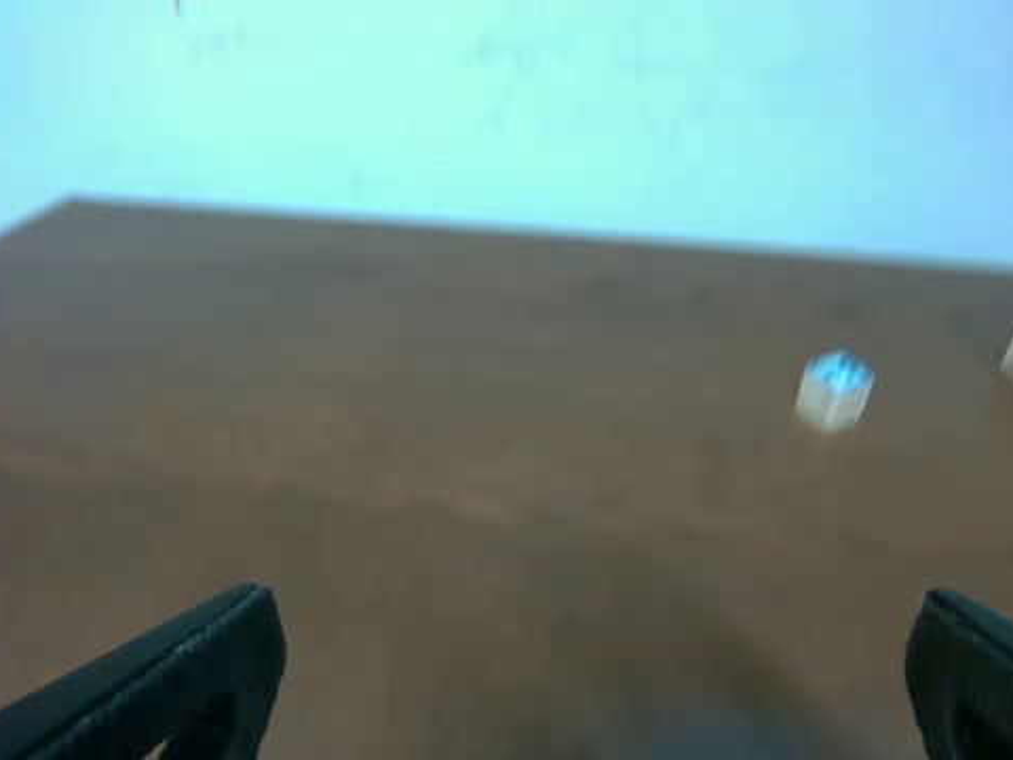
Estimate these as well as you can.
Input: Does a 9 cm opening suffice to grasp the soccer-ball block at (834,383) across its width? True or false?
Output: true
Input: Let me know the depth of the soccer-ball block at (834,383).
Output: Maybe 40.9 cm.
